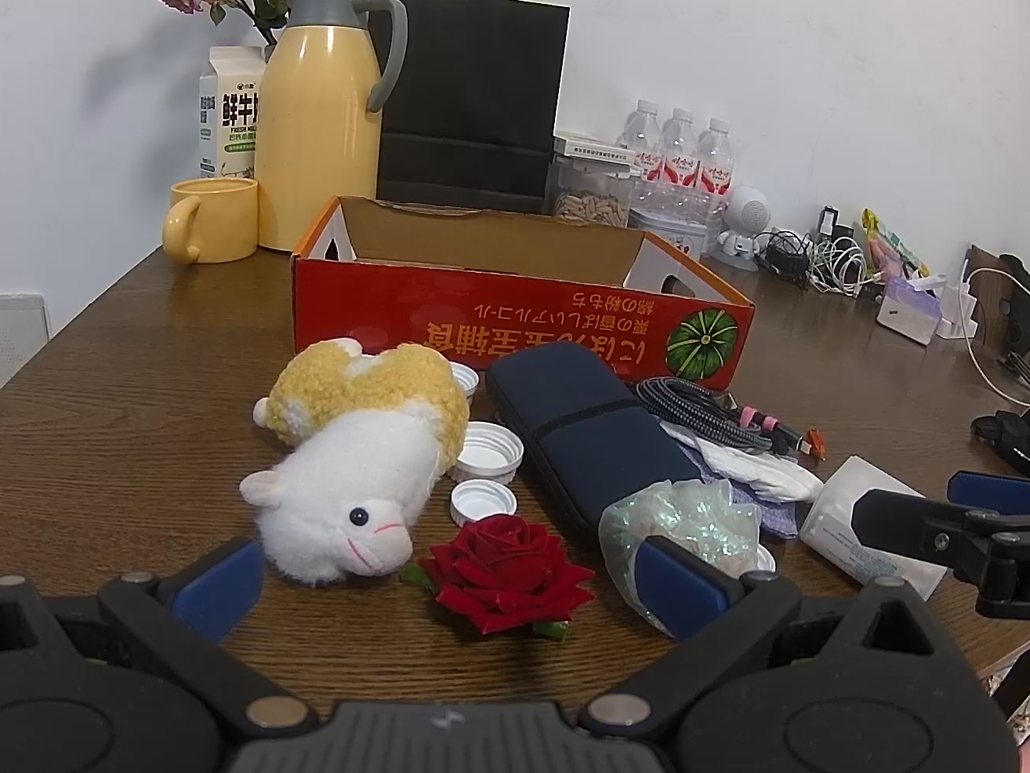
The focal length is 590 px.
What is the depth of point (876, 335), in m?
0.648
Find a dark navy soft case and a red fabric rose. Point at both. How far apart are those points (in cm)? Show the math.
Dark navy soft case: pixel (583, 433), depth ≈ 27.9 cm
Red fabric rose: pixel (505, 575), depth ≈ 19.7 cm
Offset in the image plane ≈ 6.3 cm
Depth offset = 27.9 - 19.7 = 8.2 cm
Total distance = sqrt(offset in the image plane^2 + depth offset^2) = sqrt(6.3^2 + 8.2^2) = 10.3 cm
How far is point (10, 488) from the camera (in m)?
0.234
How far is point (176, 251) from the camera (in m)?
0.499
